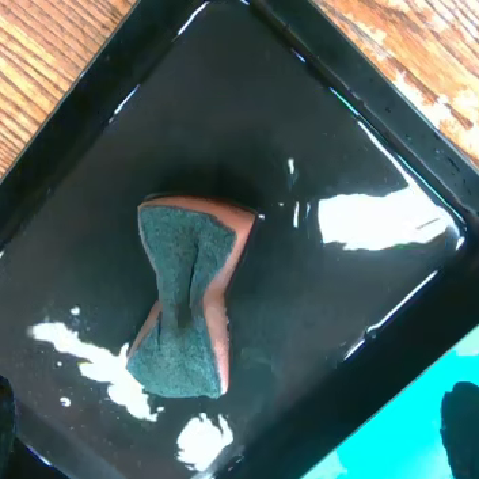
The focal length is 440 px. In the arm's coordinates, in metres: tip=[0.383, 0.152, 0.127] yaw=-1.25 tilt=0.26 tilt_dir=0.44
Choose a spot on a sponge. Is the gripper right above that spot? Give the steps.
Sponge: pixel (185, 299)
Where the gripper would land: (236, 267)
Error right in the image ≈ -0.023 m
Error up in the image ≈ -0.012 m
Image right, in the arm's axes = (cos(yaw), sin(yaw)) = (cos(-1.25), sin(-1.25)) = (0.315, -0.949)
Image up, in the arm's axes = (-sin(yaw), cos(yaw)) = (0.949, 0.315)
Move = error right × image right + error up × image up = -0.023 × (0.315, -0.949) + (-0.012) × (0.949, 0.315) = (-0.019, 0.018) m
Target = tip + move = (0.383, 0.152) + (-0.019, 0.018) = (0.364, 0.170) m
Length of the move = √((-0.019)² + 0.018²) = 0.026 m
Lined up (within 0.02 m)? 0.026 ≥ 0.02, so no
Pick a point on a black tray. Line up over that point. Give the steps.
Black tray: pixel (67, 178)
Where the gripper would land: (236, 267)
Error right in the image ≈ -0.084 m
Error up in the image ≈ 0.041 m
Image right, in the arm's axes = (cos(yaw), sin(yaw)) = (cos(-1.25), sin(-1.25)) = (0.315, -0.949)
Image up, in the arm's axes = (-sin(yaw), cos(yaw)) = (0.949, 0.315)
Move = error right × image right + error up × image up = -0.084 × (0.315, -0.949) + 0.041 × (0.949, 0.315) = (0.012, 0.093) m
Target = tip + move = (0.383, 0.152) + (0.012, 0.093) = (0.395, 0.245) m
Length of the move = √(0.012² + 0.093²) = 0.094 m
Already lined up (within 0.02 m)? 0.094 ≥ 0.02, so no
